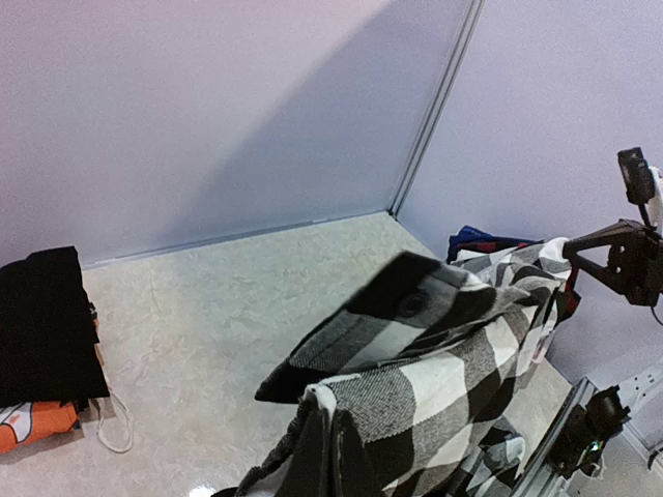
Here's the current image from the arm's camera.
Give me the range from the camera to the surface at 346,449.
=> 7.0 centimeters
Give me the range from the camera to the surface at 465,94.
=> 81.7 centimeters
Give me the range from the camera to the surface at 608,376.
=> 61.4 centimeters
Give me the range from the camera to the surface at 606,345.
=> 61.6 centimeters
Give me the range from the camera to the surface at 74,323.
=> 37.4 centimeters
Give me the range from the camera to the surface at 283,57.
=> 56.6 centimeters
